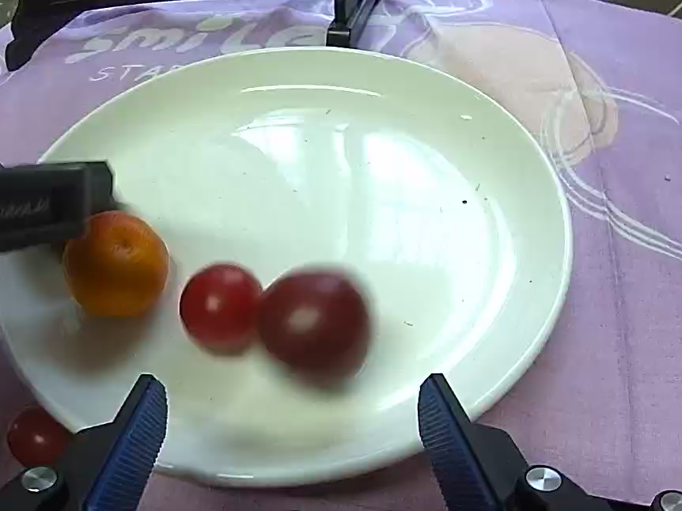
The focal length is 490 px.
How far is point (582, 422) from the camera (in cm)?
15.2
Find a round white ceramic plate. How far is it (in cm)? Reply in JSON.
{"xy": [451, 227], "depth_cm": 21.4}
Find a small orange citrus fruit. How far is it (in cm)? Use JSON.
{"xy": [114, 263], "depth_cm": 17.8}
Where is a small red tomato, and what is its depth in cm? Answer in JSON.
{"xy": [37, 437], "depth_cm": 14.8}
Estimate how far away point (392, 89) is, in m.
0.267
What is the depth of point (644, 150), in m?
0.233
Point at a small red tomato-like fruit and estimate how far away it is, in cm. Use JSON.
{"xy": [220, 308], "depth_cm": 16.6}
